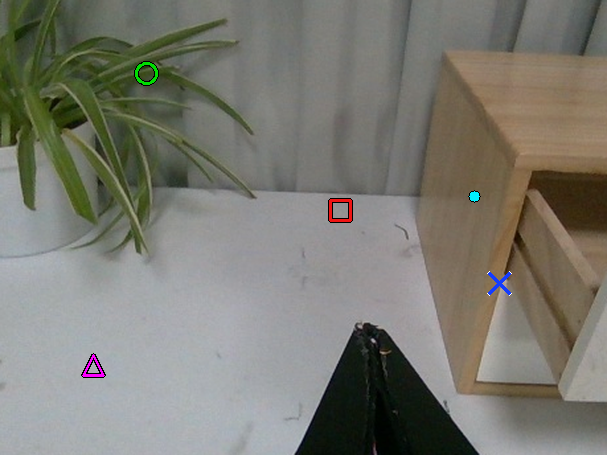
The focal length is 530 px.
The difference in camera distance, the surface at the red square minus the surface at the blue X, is 313 millimetres.
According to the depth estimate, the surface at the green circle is 588 millimetres from the camera.
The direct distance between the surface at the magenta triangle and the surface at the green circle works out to 322 millimetres.
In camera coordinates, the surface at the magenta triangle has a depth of 439 millimetres.
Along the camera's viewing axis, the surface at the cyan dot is 395 millimetres out.
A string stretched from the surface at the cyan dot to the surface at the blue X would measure 73 millimetres.
